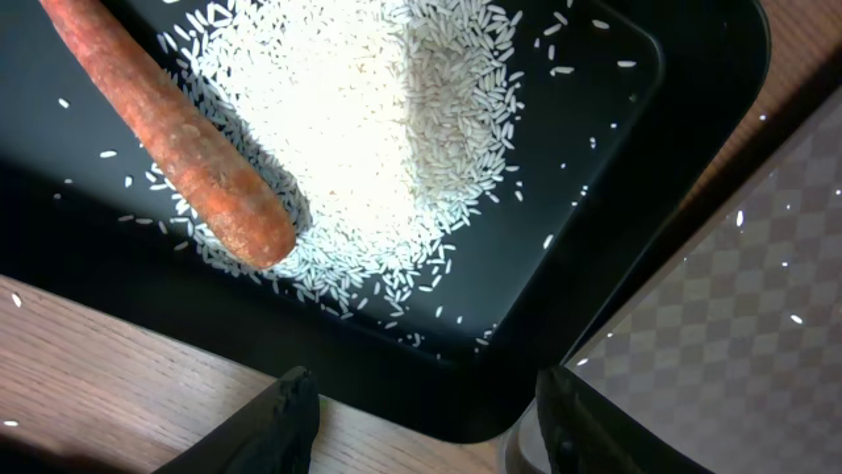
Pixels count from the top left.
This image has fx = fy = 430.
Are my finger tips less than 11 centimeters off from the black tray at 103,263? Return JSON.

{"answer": false}

